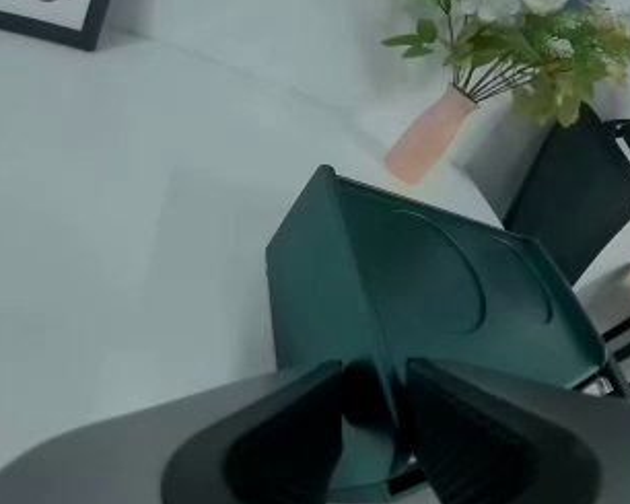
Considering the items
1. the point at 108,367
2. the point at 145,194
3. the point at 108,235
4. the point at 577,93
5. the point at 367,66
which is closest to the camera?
the point at 108,367

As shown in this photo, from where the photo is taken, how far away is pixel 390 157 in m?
0.37

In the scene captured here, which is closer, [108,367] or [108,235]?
[108,367]

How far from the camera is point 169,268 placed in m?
0.17

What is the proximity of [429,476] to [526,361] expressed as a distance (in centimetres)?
10.1

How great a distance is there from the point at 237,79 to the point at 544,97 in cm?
34.5

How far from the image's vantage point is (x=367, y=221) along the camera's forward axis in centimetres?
16.1

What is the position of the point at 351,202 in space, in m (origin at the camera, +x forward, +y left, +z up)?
(0.162, -0.019, 0.026)

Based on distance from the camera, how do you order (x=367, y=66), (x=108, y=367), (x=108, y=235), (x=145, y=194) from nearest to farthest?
1. (x=108, y=367)
2. (x=108, y=235)
3. (x=145, y=194)
4. (x=367, y=66)

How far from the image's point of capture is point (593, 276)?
128.4cm

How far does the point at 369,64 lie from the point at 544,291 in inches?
13.37

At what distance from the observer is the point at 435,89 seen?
1.279 feet

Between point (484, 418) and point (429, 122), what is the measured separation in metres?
0.33

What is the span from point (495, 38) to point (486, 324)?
23.7 centimetres

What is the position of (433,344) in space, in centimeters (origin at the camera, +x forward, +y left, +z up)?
(13.8, -5.5, -4.5)

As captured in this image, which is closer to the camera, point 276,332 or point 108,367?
point 108,367

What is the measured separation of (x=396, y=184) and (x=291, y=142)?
0.14 metres

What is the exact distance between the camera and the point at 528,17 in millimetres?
167

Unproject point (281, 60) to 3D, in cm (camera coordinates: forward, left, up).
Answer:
(34.3, 4.8, 23.5)

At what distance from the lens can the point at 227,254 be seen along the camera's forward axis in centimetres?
19.3

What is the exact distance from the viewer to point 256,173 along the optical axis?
25.0 centimetres

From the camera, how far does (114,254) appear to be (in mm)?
158

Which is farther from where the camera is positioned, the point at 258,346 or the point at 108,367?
the point at 258,346
